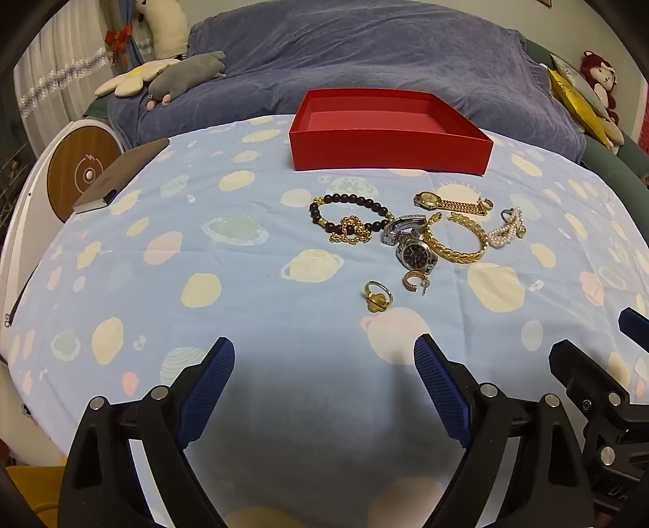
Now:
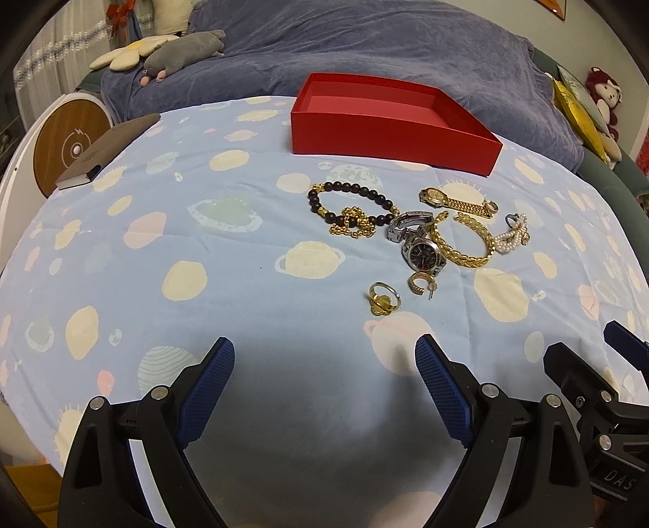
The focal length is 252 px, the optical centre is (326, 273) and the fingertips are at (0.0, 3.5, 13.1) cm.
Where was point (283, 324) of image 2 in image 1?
[287, 324]
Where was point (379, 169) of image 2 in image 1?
[375, 178]
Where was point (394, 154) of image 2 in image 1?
[389, 163]
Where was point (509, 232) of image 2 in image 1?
[504, 227]
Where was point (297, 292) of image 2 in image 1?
[300, 295]
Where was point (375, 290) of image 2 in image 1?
[369, 288]
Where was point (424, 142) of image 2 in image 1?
[418, 149]
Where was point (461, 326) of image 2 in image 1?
[455, 318]
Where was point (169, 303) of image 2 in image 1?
[187, 311]
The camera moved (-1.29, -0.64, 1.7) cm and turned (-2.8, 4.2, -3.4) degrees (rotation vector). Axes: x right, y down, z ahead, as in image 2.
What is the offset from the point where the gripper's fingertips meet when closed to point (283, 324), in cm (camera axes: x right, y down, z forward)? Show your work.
Match in image 1: (287, 324)
Lens distortion: small
With the camera's turn undone = (287, 324) rotated by (2.8, -4.2, 3.4) degrees = (266, 309)
Disparity in x = 266 - 283 = -17 px
Pixels from centre = 266 - 326 = -60 px
Depth = (focal length * move right - pixels from centre * move ahead) / disparity = (252 * (-1.29) - (-60) * 1.7) / (-17) = (-325.08 - (-102)) / (-17) = -223.08 / (-17) = 13.1 cm
Right of the camera = (x - centre x) * depth / focal length = (283 - 326) * 13.1 / 252 = -2.2 cm
Down from the camera = (y - centre y) * depth / focal length = (324 - 273) * 13.1 / 252 = 2.7 cm
From the fingertips = (right, down, depth) - fingertips = (-2.2, 2.7, 13.1) - (0.0, 3.5, 13.1) = (-2.2, -0.8, 0.0) cm
Between the fingers? maybe
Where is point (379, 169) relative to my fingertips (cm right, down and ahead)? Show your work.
Match in image 1: (375, 178)
Lens distortion: small
With the camera's turn undone = (375, 178) rotated by (2.8, -4.2, 3.4) degrees = (363, 168)
Disparity in x = 363 - 379 = -16 px
Pixels from centre = 363 - 326 = 37 px
Depth = (focal length * move right - pixels from centre * move ahead) / disparity = (252 * (-1.29) - 37 * 1.7) / (-16) = (-325.08 - 62.9) / (-16) = -387.98 / (-16) = 24.2 cm
Right of the camera ~ 5.5 cm
Down from the camera ~ -10.7 cm
From the fingertips = (right, down, depth) - fingertips = (5.5, -10.7, 24.2) - (0.0, 3.5, 13.1) = (5.5, -14.2, 11.1) cm
Between the fingers? no
